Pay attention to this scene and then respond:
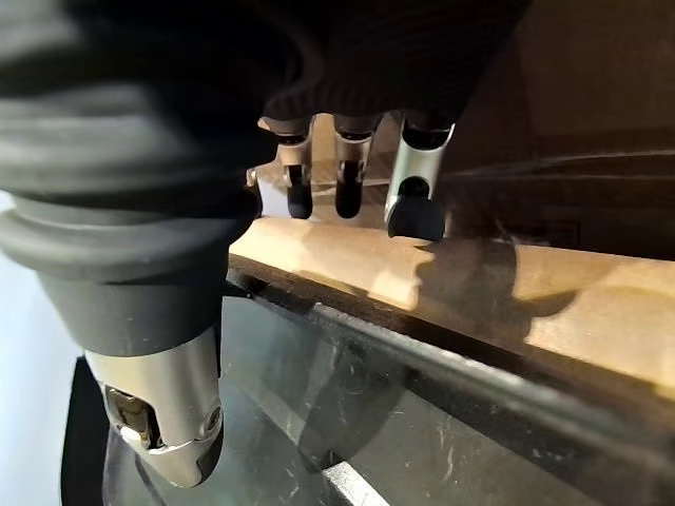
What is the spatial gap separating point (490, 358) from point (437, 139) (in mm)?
72

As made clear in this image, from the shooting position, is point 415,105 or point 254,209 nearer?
point 254,209

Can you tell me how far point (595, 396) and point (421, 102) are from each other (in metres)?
0.076

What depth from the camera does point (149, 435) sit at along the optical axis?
0.078 metres

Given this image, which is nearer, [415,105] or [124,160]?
[124,160]

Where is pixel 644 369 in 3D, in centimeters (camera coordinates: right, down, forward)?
(6.6, 2.0, 6.7)

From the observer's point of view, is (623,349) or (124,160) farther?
(623,349)

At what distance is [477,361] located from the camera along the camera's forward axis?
0.258 feet

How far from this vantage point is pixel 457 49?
0.220 feet

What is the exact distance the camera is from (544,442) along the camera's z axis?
2.68 inches

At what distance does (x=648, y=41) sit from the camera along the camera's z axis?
8.2cm

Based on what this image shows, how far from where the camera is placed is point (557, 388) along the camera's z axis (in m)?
0.068

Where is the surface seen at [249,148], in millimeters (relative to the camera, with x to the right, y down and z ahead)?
(-12, -20, 55)

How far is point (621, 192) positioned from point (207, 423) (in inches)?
6.08

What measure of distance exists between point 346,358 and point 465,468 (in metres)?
0.043

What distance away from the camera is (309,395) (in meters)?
0.117

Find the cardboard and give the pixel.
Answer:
(526, 307)

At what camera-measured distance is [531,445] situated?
7.0cm
